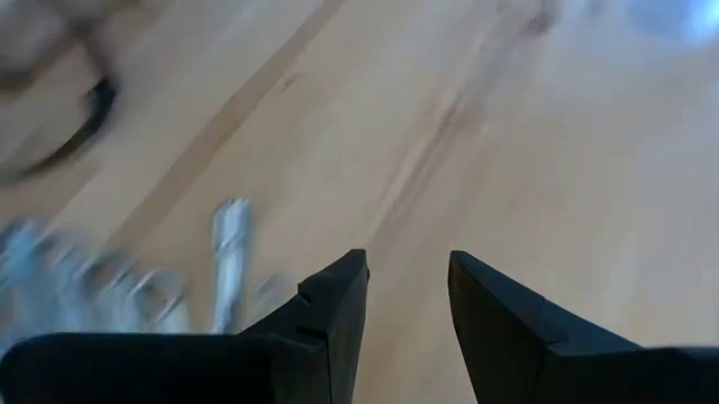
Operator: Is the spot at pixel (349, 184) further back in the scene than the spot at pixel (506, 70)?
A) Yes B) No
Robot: B
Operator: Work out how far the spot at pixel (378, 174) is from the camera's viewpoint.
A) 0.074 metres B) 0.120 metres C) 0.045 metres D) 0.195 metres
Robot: D
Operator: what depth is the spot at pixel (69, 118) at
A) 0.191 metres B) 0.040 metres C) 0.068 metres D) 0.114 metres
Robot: A
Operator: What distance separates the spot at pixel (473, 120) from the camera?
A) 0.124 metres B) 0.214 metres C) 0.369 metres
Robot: B
